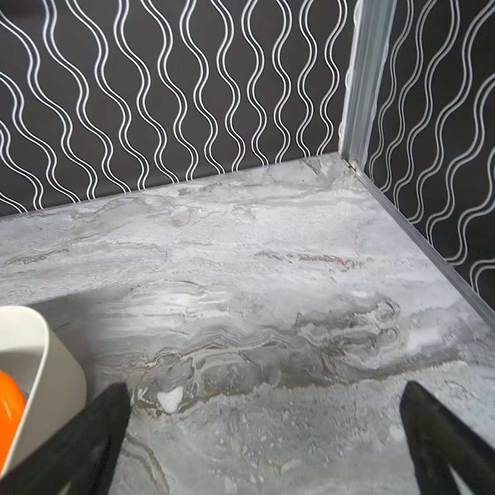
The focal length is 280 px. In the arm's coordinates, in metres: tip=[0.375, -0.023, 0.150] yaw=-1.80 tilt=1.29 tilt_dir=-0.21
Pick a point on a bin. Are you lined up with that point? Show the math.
Bin: pixel (53, 356)
Spot straight below the gripper: (273, 480)
Error right in the picture ≈ -0.148 m
Error up in the picture ≈ 0.056 m
Picture right, in the arm's axes = (cos(yaw), sin(yaw)) = (cos(-1.80), sin(-1.80)) = (-0.227, -0.974)
Picture up, in the arm's axes = (-sin(yaw), cos(yaw)) = (0.974, -0.227)
Move = error right × picture right + error up × picture up = -0.148 × (-0.227, -0.974) + 0.056 × (0.974, -0.227) = (0.088, 0.131) m
Target = tip + move = (0.375, -0.023) + (0.088, 0.131) = (0.463, 0.108) m
Distance to move = √(0.088² + 0.131²) = 0.158 m
Lined up (within 0.02 m)? 0.158 ≥ 0.02, so no
